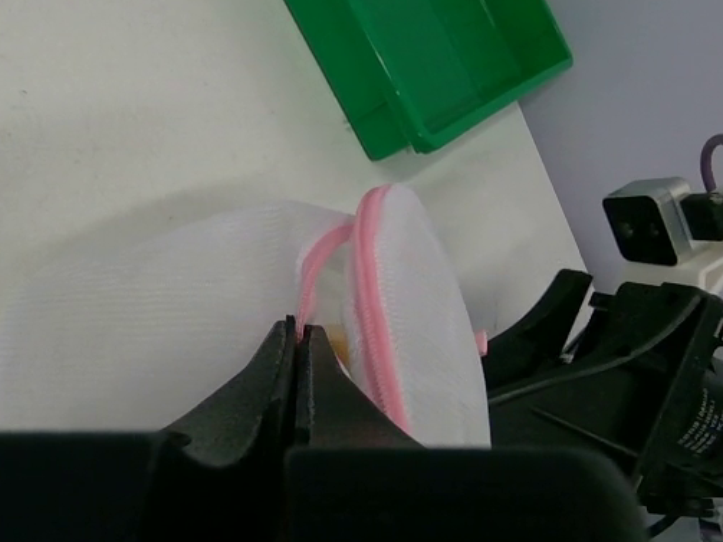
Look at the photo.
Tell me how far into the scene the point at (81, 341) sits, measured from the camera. about 263 mm
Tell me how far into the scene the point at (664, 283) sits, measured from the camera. about 270 mm
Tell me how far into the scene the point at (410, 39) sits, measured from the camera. about 544 mm
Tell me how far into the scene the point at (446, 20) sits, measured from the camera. about 606 mm
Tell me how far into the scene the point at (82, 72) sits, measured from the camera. about 300 mm
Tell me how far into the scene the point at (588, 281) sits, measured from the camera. about 318 mm
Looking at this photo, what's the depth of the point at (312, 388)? about 96 mm
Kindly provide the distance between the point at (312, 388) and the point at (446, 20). about 593 mm
